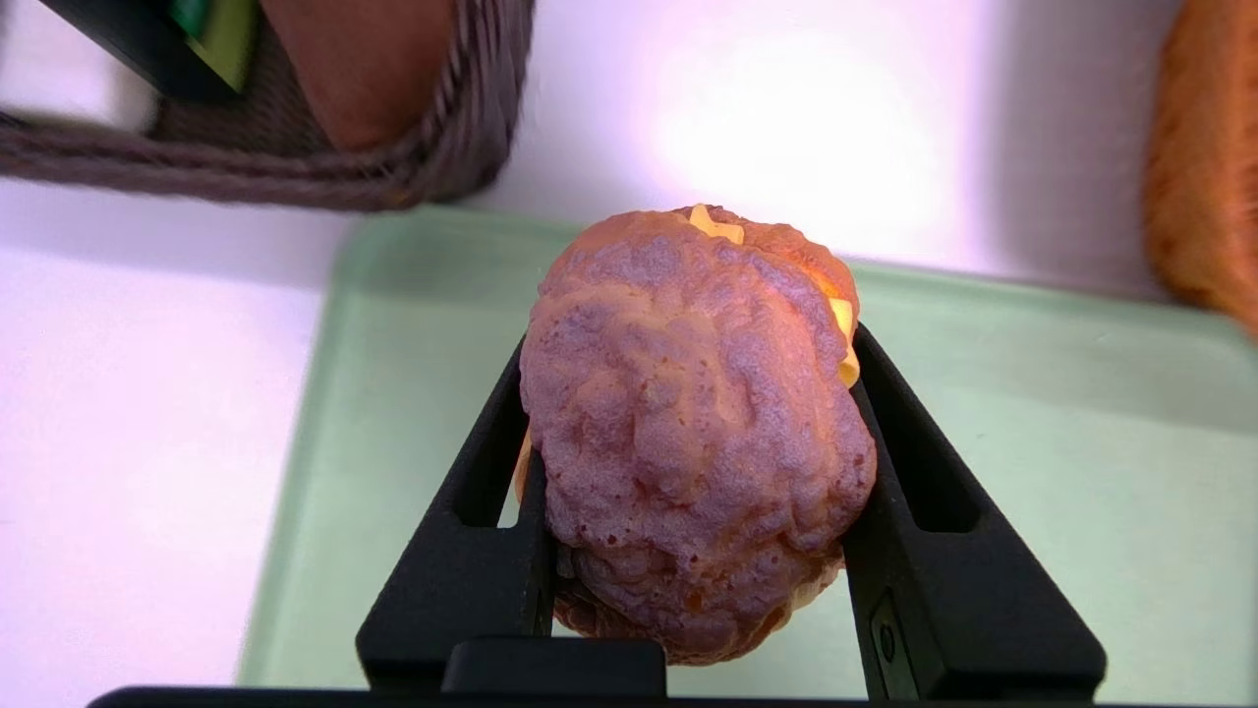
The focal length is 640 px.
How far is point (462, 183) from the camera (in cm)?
28.5
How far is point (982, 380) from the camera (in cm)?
25.0
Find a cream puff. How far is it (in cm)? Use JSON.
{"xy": [688, 432], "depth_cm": 8.3}
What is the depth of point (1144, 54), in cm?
26.2
